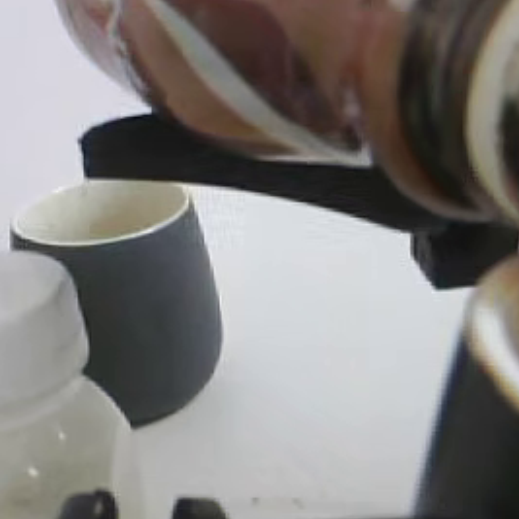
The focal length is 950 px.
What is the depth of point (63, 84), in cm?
62.6
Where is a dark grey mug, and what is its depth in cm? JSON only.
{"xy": [113, 253], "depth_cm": 36.8}
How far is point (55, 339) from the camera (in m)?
0.184
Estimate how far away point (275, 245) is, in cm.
53.9
